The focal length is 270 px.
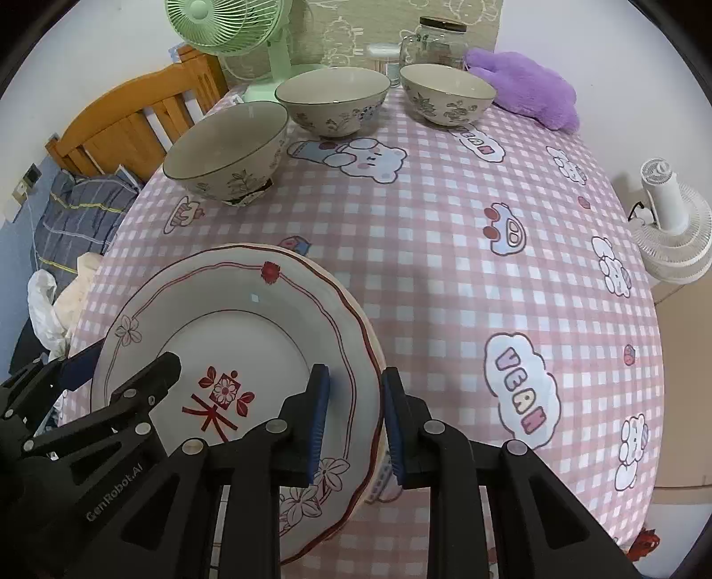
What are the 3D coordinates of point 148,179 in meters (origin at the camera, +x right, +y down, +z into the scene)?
(-0.712, -0.436, 0.677)

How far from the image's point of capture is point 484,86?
0.241m

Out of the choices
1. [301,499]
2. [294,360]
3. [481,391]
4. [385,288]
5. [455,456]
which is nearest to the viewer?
[455,456]

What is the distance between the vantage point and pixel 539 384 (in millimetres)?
170

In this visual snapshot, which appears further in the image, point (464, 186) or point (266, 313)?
point (464, 186)

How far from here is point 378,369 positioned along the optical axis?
10.4 cm

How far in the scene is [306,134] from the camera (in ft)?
0.952

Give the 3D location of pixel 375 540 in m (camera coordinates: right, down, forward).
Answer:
(0.015, 0.158, 0.134)

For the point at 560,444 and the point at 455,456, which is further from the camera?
the point at 560,444

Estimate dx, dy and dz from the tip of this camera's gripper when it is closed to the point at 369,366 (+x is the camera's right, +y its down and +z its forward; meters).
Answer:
(0.005, -0.013, -0.024)

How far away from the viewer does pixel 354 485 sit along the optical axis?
8.3 centimetres

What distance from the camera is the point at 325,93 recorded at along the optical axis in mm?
261

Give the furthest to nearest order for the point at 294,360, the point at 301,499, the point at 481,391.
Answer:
1. the point at 481,391
2. the point at 294,360
3. the point at 301,499

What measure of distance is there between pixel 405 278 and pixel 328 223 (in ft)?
0.271

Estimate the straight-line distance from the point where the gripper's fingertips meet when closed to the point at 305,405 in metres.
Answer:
0.045

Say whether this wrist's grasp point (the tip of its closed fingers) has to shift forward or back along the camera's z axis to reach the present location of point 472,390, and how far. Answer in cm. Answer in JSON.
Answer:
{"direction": "forward", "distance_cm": 4.3}

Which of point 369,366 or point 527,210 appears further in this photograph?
point 527,210

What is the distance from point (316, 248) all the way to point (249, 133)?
15.1 centimetres

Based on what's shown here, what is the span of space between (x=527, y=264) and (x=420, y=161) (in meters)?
0.155

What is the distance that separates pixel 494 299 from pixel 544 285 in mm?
59

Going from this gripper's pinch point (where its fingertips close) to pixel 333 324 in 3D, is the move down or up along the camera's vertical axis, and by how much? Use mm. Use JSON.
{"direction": "up", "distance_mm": 28}

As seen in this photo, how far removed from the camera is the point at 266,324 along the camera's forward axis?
5.35 inches

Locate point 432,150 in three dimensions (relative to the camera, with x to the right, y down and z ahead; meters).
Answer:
(0.090, -0.177, 0.269)

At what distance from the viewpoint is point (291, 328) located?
0.425ft

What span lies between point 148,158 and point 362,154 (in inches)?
31.39

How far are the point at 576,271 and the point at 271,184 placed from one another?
32.2 centimetres

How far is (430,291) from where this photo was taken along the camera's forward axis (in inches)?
7.96
